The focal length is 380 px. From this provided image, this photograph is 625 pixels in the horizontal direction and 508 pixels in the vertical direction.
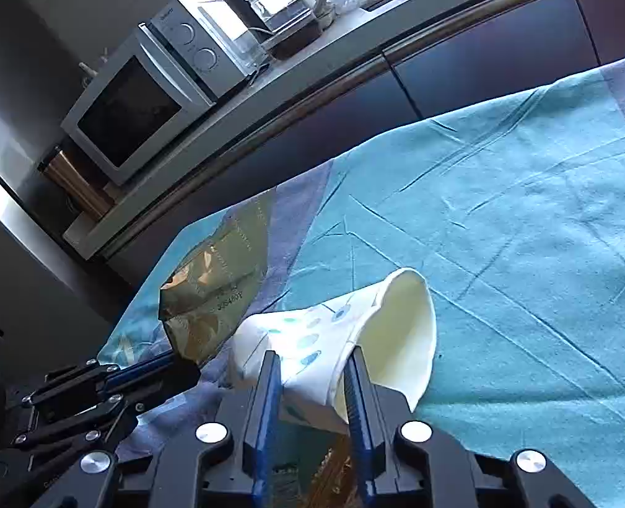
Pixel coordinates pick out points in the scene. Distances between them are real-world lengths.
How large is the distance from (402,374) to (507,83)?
52.6 cm

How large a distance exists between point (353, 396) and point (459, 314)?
0.096 meters

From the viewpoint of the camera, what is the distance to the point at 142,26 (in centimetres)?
60.8

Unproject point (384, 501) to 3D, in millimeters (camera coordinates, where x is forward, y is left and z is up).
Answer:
(62, -14, -48)

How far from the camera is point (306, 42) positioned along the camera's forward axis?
683mm

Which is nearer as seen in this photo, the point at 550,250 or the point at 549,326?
the point at 549,326

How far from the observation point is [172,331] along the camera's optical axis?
18.6 cm

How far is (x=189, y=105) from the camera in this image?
711 mm

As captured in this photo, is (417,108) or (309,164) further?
(309,164)

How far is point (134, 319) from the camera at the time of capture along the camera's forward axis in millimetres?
415

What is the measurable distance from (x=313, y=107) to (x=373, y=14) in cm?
17.9

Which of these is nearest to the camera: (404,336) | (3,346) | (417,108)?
(404,336)

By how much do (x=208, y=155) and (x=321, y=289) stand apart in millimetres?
444

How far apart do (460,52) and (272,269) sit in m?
0.429

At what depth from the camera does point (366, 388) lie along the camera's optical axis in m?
0.094

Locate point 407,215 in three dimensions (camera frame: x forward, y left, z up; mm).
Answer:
(244, -63, 25)

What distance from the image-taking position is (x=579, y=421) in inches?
3.92

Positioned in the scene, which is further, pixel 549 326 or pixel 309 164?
pixel 309 164

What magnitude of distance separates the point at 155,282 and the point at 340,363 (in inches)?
15.86

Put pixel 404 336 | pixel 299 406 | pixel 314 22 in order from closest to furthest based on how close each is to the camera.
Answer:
1. pixel 299 406
2. pixel 404 336
3. pixel 314 22

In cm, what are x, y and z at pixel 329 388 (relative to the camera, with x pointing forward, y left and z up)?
(10.8, -0.5, -4.0)

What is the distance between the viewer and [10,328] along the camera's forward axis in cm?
83.3

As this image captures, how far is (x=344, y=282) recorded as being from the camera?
0.238 meters
